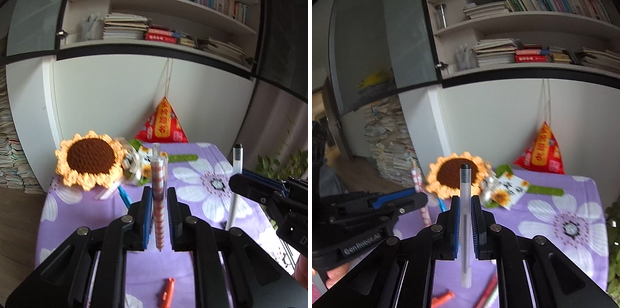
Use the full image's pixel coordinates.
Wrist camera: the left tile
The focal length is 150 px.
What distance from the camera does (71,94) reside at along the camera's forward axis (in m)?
0.529

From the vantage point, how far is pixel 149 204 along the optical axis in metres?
0.098

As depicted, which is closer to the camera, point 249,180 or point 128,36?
point 249,180

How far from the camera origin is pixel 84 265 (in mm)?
47

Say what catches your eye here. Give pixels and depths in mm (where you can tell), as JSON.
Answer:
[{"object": "blue pen", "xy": [125, 197]}, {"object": "purple flowered table", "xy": [207, 189], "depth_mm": 381}, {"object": "orange pen cap", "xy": [168, 292]}, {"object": "red-and-white checked pen", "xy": [159, 189], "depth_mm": 116}, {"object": "white pen", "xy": [236, 170], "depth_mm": 120}, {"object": "crocheted sunflower", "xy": [89, 161], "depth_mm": 325}]

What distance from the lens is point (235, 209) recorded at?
0.128m

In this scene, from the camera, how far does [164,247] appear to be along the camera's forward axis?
0.808ft

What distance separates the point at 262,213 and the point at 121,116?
68.0 cm

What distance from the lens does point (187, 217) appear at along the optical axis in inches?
3.13

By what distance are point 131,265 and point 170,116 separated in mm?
525

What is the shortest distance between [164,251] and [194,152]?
362 mm

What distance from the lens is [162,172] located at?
0.115 metres

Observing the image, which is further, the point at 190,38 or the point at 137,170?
the point at 190,38

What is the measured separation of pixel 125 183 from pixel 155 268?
218mm

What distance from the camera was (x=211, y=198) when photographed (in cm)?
35.6

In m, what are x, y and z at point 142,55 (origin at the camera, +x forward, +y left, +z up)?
(0.499, 0.051, 0.405)

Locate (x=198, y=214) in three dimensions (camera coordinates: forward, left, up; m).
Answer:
(0.316, -0.107, -0.145)

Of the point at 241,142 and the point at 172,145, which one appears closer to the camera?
the point at 172,145
